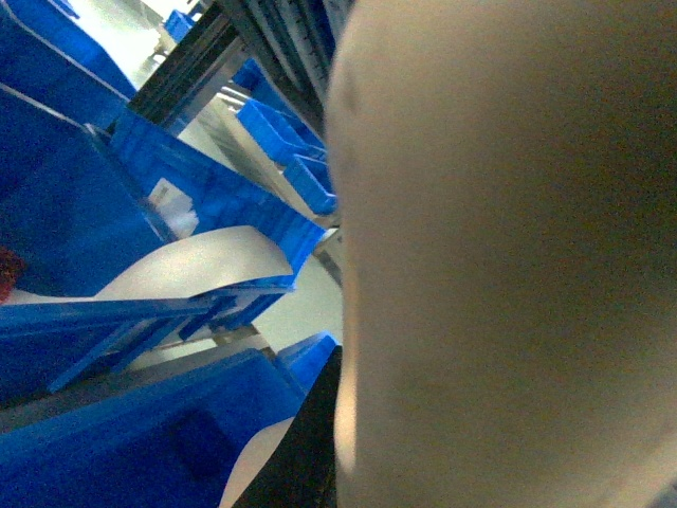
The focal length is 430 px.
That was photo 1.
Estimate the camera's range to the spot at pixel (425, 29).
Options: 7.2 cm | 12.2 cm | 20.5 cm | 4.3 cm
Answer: 4.3 cm
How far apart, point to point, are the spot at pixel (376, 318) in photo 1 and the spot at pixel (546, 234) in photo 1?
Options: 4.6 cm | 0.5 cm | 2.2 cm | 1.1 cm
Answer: 2.2 cm
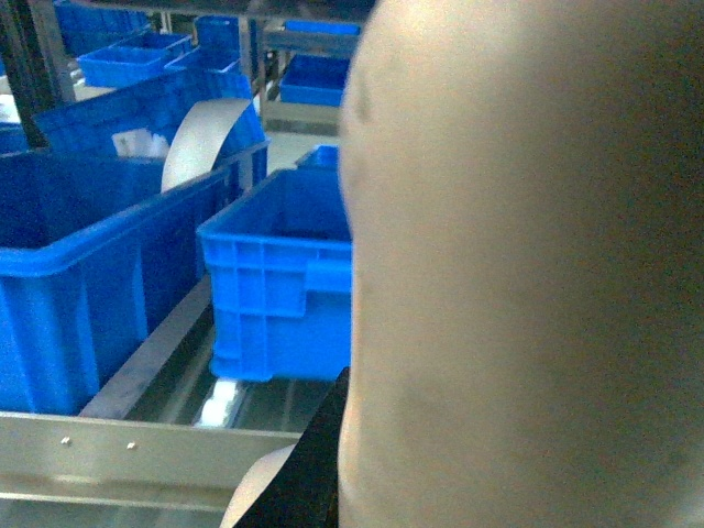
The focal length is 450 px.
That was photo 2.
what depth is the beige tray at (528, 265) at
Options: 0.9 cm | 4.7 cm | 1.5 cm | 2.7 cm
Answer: 4.7 cm
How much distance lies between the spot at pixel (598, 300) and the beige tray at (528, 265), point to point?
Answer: 0.8 cm
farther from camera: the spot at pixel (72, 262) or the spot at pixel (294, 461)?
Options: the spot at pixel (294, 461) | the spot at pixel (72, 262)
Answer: the spot at pixel (72, 262)
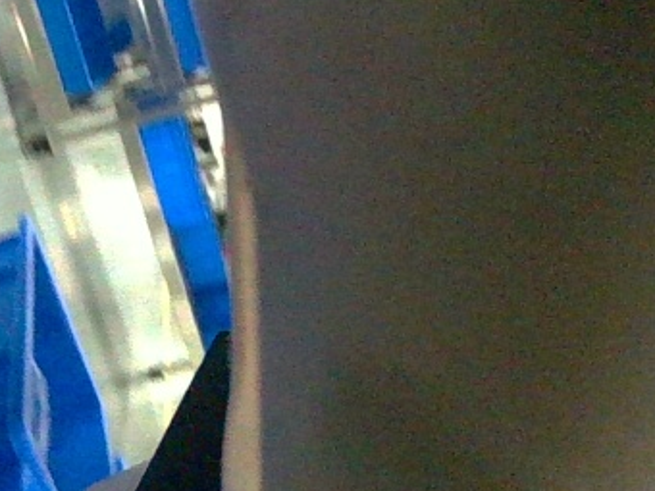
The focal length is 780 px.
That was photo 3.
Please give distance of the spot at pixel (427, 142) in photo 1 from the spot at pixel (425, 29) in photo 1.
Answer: 1.1 cm
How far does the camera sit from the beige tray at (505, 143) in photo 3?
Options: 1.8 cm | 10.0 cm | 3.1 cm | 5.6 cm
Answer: 5.6 cm
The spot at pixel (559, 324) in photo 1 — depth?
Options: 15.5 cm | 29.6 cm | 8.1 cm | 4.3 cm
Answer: 4.3 cm
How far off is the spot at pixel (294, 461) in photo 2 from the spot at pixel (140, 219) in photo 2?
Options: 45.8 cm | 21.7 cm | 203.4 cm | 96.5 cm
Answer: 45.8 cm
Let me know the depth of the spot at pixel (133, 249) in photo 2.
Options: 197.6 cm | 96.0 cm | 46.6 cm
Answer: 46.6 cm
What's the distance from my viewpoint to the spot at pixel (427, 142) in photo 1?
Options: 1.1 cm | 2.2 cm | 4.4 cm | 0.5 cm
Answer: 4.4 cm
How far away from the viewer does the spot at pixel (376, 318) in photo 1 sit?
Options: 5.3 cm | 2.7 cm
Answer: 5.3 cm
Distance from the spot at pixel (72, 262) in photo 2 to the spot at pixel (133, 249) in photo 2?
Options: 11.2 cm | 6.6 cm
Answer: 11.2 cm
